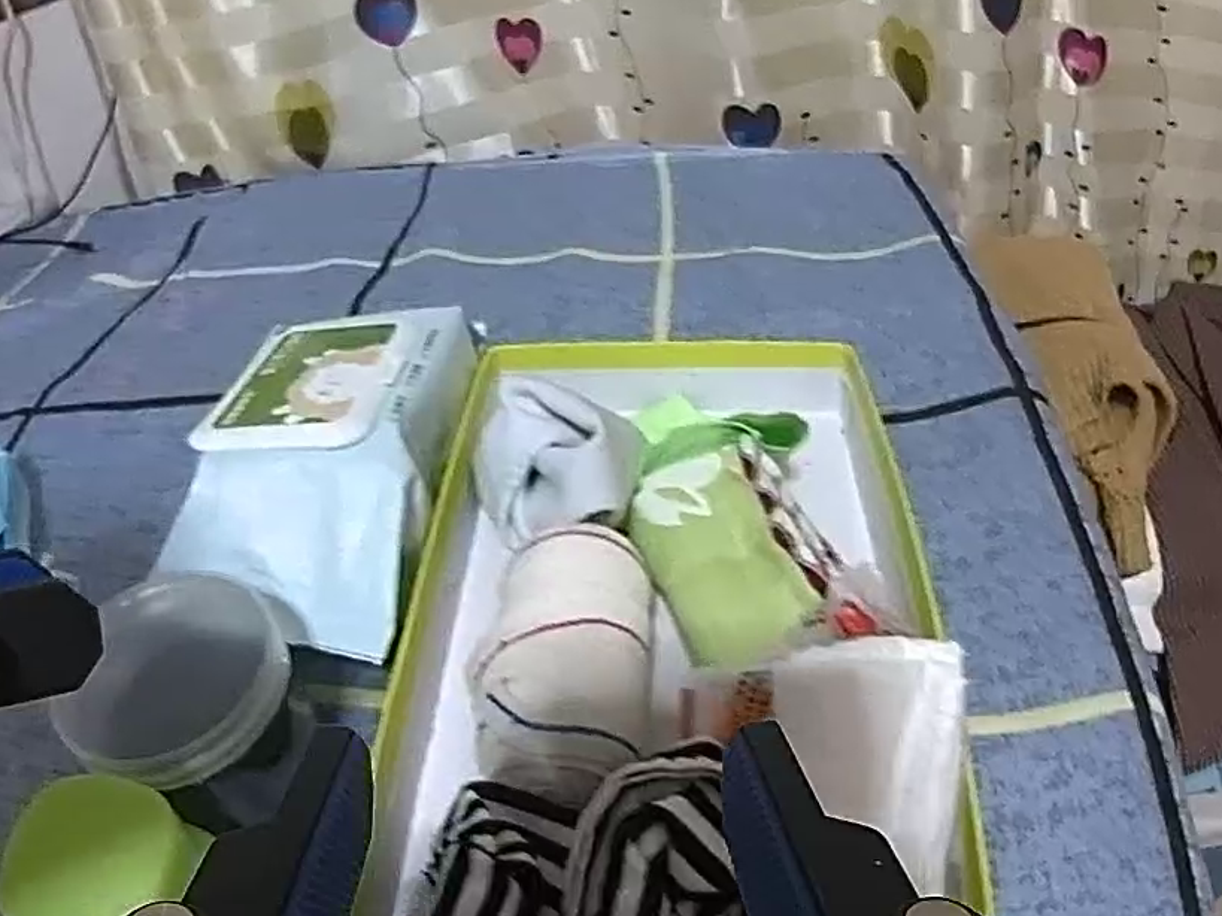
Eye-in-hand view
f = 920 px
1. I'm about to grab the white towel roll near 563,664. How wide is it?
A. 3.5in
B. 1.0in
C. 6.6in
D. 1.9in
D
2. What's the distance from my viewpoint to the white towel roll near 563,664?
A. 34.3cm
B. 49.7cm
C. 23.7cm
C
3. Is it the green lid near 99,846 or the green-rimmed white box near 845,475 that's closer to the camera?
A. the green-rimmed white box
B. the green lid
B
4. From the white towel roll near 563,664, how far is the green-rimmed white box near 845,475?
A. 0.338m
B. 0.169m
B
